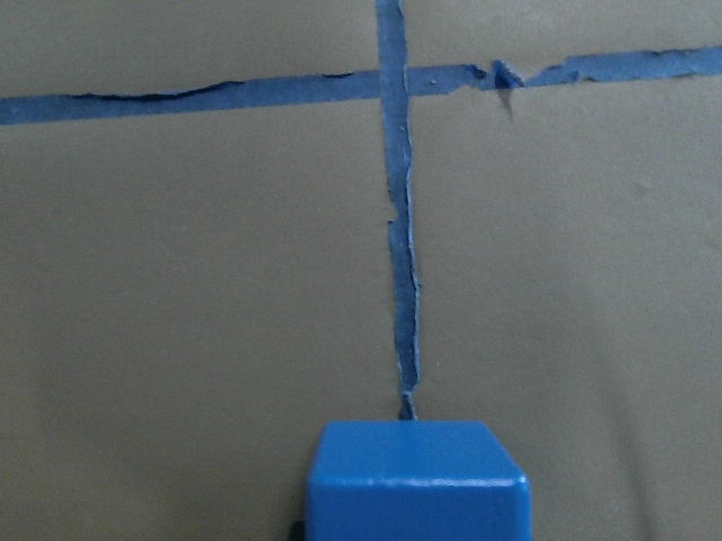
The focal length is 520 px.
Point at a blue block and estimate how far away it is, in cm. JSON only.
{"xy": [392, 479], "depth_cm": 12.0}
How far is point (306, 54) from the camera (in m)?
0.184
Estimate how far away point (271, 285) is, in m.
0.179
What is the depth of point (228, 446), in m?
0.177
